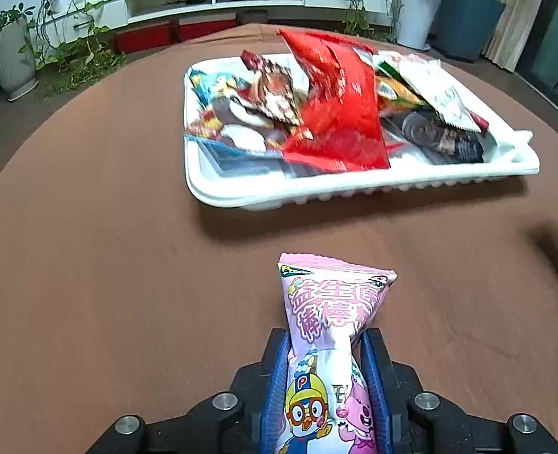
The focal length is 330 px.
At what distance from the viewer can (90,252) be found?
0.638 feet

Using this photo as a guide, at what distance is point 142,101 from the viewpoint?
0.317 meters

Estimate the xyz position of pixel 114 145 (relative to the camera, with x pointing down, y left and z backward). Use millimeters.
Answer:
(-75, 151, -267)

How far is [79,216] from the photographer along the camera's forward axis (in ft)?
0.700

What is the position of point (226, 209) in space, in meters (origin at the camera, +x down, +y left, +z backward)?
(-0.012, 0.035, -0.218)

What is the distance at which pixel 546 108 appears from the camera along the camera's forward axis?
1.861m

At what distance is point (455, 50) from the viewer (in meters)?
2.055

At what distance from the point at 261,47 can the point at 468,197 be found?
0.326 meters

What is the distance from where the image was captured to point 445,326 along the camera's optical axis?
16.0 centimetres

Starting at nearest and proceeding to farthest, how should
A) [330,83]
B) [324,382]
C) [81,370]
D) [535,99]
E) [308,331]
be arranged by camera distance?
[324,382], [308,331], [81,370], [330,83], [535,99]

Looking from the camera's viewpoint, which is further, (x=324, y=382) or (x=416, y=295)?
(x=416, y=295)

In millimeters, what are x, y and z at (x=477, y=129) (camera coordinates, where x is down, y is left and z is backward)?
(-87, -162, -232)

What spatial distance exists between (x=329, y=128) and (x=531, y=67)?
3438 millimetres

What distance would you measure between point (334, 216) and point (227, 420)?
0.530 feet

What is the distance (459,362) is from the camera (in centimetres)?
14.6

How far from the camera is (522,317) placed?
159mm

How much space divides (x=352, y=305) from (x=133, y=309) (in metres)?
0.125

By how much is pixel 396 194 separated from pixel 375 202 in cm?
2.0

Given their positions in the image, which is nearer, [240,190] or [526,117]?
[240,190]

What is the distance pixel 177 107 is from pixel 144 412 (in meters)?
0.272

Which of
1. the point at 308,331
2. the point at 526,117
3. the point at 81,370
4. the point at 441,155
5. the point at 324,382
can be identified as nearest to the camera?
the point at 324,382

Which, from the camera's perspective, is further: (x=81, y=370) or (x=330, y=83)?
(x=330, y=83)

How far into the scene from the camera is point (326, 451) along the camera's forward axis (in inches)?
2.85
